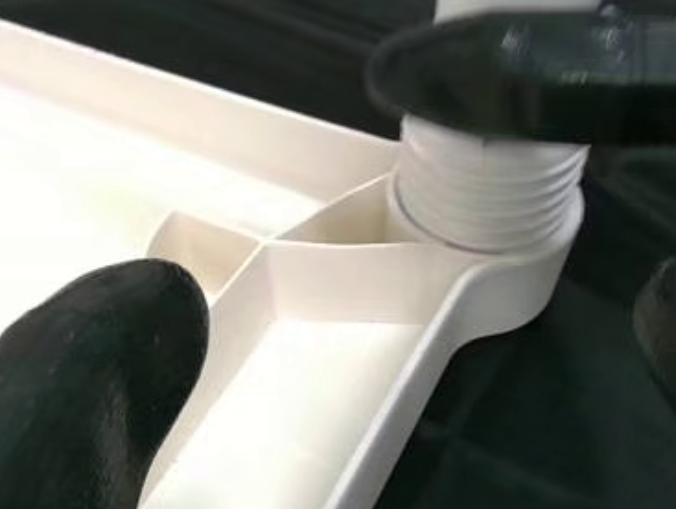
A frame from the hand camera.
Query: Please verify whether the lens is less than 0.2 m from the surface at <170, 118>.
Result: No
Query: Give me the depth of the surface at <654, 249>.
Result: 0.262 m
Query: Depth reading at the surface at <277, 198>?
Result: 0.253 m
